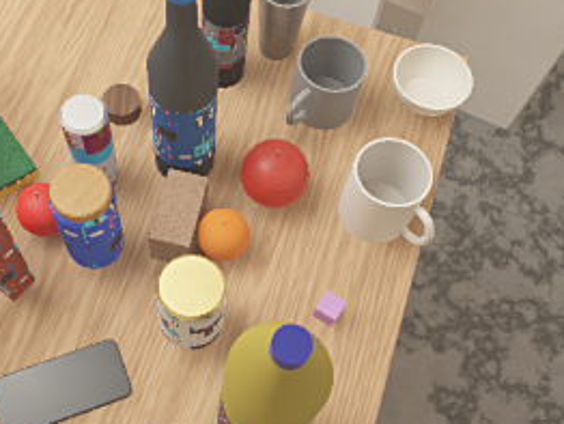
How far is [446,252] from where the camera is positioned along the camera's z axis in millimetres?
1778

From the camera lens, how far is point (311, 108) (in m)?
0.931

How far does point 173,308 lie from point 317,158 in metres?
0.326

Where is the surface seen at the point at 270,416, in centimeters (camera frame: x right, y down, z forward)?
(-0.9, 15.8, 53.9)

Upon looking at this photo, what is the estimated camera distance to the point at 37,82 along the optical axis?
0.948 metres

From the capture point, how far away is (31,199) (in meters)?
0.804

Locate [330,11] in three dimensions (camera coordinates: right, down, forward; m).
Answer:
(0.109, -0.466, 1.748)

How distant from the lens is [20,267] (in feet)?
2.523

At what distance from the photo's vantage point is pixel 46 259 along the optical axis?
0.833 m

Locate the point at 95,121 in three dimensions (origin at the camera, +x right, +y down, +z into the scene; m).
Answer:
(-0.203, -0.097, 0.772)

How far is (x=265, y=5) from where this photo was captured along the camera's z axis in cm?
91.6

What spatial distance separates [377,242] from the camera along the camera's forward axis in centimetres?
89.1

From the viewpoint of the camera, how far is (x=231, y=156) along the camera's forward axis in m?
0.929
